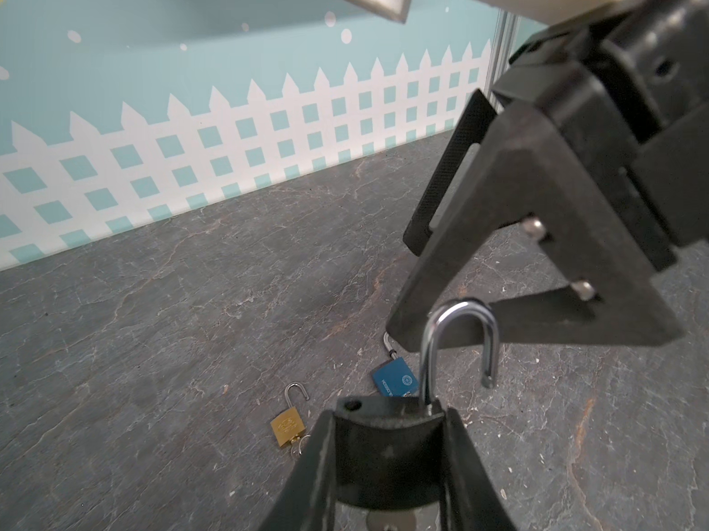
- depth to the black padlock at 387,446: 8.3 cm.
- nearest to cam (the grey table at 133,324|the spot at pixel 351,206): The grey table at 133,324.
- nearer item, the spot at pixel 192,45 vs the spot at pixel 388,409: The spot at pixel 388,409.
- distance camera to the spot at pixel 608,311: 7.2 cm.
- closer to camera (the spot at pixel 328,392 vs the spot at pixel 170,295): The spot at pixel 328,392.
